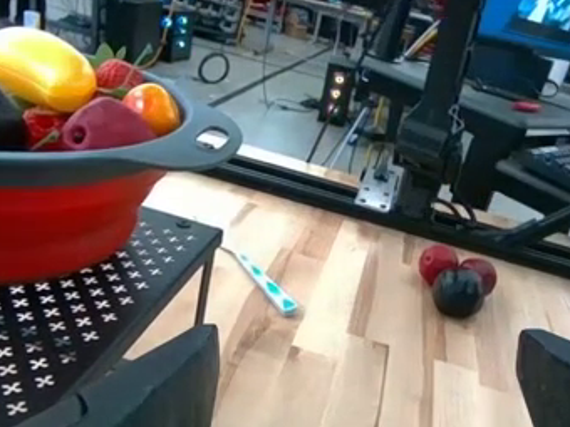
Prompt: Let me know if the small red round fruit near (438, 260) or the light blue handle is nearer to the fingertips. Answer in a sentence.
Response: It's the light blue handle.

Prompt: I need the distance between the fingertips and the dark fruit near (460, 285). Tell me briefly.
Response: 16.2 inches, roughly.

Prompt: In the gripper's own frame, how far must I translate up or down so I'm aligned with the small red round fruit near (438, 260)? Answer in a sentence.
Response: Move the gripper 5.3 inches down.

